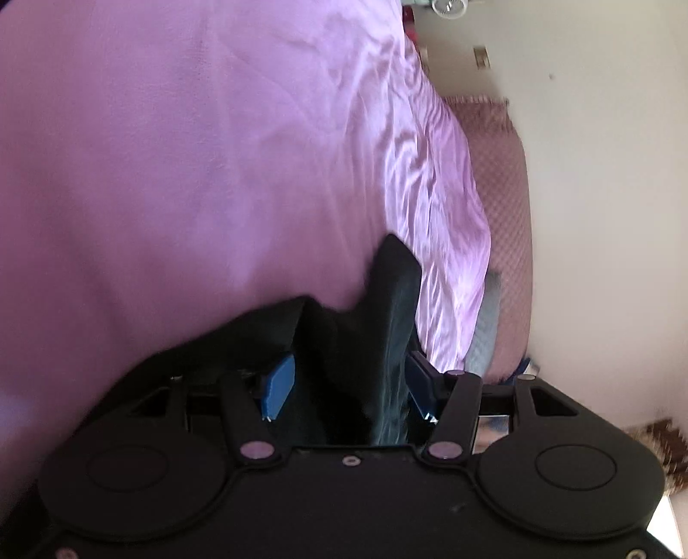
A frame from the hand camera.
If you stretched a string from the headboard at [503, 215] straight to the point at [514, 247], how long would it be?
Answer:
21.7 cm
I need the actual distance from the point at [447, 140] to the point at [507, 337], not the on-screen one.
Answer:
136.1 cm
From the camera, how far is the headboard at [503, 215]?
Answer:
172.7 cm
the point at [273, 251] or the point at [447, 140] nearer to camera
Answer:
the point at [273, 251]
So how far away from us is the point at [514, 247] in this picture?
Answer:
180.0 cm
